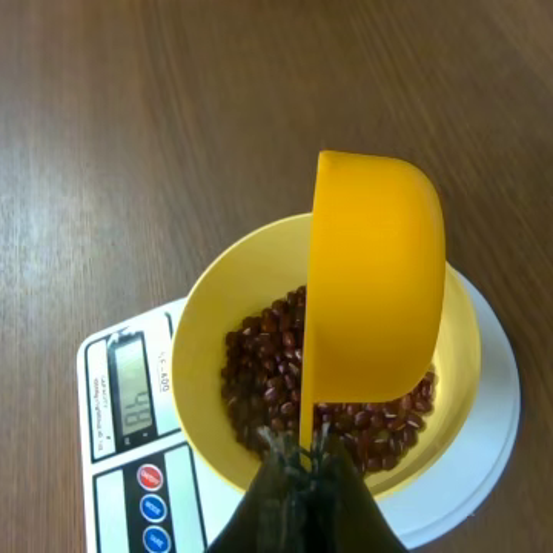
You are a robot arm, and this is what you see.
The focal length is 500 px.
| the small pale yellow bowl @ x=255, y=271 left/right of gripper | Left. |
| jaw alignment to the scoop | Right 12 millimeters, then up 28 millimeters. |
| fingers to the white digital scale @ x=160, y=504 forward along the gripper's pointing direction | 96 millimeters. |
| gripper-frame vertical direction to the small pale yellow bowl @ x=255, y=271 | Down. |
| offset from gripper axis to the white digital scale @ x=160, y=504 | Left 74 millimeters, then down 124 millimeters. |
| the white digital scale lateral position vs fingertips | Left 74 millimeters. |
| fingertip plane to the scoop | 20 millimeters. |
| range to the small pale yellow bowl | 226 millimeters. |
